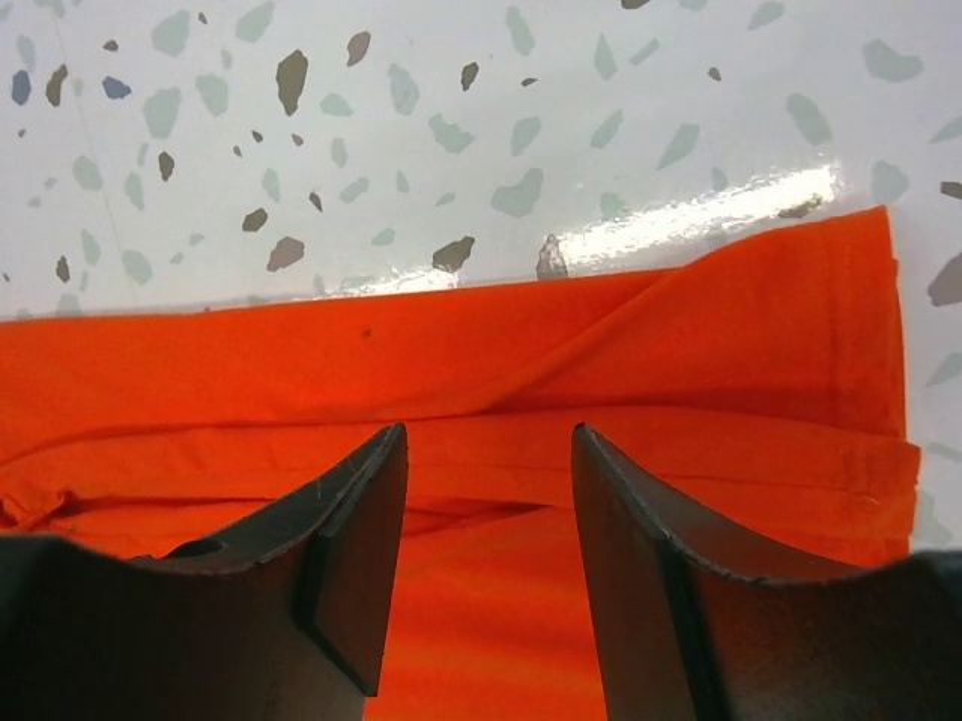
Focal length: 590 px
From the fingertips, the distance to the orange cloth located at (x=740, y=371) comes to 103 millimetres.
